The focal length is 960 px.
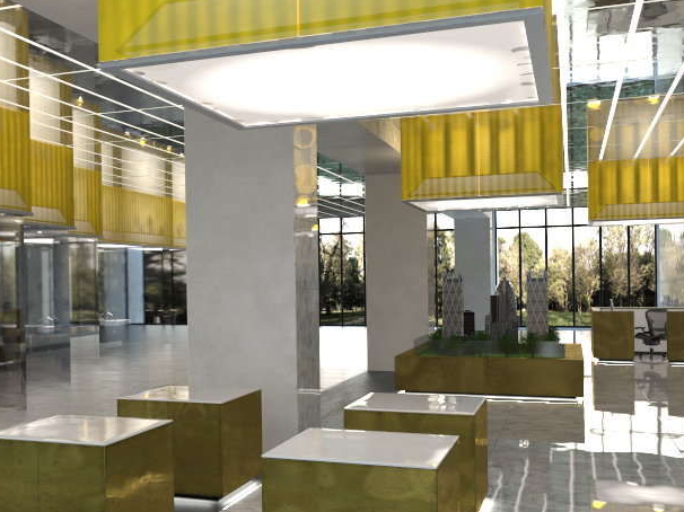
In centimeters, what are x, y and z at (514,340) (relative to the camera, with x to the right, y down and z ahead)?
(350, 181, 2202)

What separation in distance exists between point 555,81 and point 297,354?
765 centimetres

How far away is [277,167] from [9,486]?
697cm

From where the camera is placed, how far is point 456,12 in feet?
21.7

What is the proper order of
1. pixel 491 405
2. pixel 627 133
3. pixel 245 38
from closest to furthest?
pixel 245 38, pixel 491 405, pixel 627 133

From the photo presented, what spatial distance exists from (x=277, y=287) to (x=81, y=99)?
20.4 ft

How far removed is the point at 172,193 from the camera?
36495 mm

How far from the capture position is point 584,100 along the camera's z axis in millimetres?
20494

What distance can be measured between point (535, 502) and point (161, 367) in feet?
58.8

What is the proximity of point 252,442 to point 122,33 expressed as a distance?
19.9 ft

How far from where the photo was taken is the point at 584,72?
1769 centimetres

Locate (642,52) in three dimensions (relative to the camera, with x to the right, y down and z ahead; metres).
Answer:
(4.39, -3.07, 16.38)

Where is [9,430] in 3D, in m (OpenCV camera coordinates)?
(-2.97, 1.59, 8.31)

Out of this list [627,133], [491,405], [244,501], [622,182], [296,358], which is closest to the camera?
[244,501]

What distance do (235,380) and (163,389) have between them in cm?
213

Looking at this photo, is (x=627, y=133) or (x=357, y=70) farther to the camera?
(x=627, y=133)

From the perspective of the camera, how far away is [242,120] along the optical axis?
9.99 metres

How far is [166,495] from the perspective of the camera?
29.5 feet

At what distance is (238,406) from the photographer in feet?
36.9

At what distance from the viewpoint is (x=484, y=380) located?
2131 cm

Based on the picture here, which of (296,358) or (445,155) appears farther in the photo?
(445,155)

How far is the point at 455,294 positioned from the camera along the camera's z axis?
2377 cm

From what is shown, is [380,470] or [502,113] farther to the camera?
[502,113]
